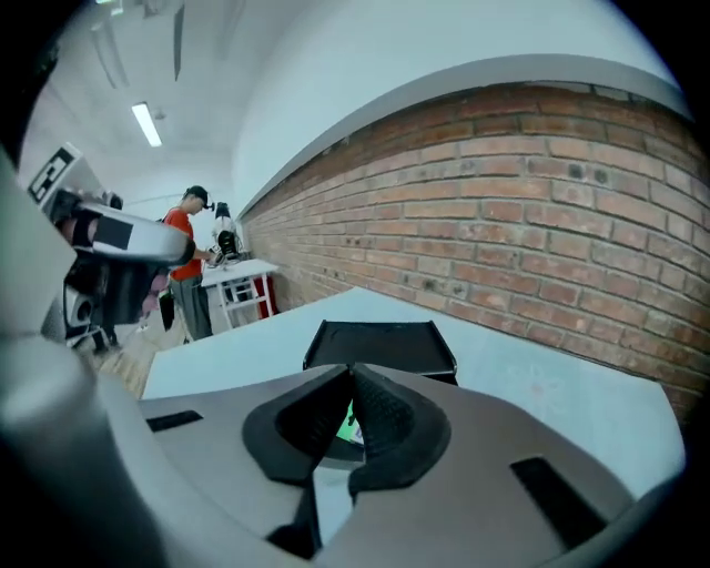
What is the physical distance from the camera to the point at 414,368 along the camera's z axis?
232mm

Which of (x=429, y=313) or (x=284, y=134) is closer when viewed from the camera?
(x=429, y=313)

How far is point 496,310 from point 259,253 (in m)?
2.494

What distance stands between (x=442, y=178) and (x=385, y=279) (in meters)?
0.398

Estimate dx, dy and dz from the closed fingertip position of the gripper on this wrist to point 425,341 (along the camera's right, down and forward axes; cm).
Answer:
(13.9, 5.8, 18.6)

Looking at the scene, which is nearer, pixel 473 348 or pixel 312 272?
pixel 473 348

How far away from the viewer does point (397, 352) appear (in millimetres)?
269

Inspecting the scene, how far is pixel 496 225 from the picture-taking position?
1.116 feet

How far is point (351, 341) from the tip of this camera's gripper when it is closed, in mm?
201

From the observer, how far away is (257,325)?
0.470 metres

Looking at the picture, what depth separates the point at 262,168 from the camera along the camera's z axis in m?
1.093

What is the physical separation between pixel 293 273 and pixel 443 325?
1.173m

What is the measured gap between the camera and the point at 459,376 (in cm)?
27.9

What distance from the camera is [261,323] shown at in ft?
1.583

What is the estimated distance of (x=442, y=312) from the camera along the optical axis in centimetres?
50.4

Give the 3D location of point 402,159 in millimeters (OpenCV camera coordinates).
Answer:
(156, -408, 474)

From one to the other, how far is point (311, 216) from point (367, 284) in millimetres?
555

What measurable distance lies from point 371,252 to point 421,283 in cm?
24.0

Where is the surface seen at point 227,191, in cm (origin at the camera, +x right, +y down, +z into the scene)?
(-262.1, -187.2, 273.3)

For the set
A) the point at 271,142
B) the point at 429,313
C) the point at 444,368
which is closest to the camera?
the point at 444,368

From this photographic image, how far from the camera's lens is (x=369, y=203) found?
619mm

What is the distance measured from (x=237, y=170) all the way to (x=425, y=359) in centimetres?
316.1

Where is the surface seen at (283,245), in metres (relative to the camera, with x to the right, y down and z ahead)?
(-0.614, -0.311, 1.362)

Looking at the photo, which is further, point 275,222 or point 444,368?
point 275,222

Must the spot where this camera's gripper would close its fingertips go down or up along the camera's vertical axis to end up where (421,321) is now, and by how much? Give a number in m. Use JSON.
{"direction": "down", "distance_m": 0.067}

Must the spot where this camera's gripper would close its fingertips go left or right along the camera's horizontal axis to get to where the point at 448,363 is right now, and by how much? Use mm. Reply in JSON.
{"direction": "right", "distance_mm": 157}

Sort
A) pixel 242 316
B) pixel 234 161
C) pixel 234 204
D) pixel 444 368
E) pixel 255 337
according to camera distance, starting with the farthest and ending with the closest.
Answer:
pixel 234 204
pixel 234 161
pixel 242 316
pixel 255 337
pixel 444 368
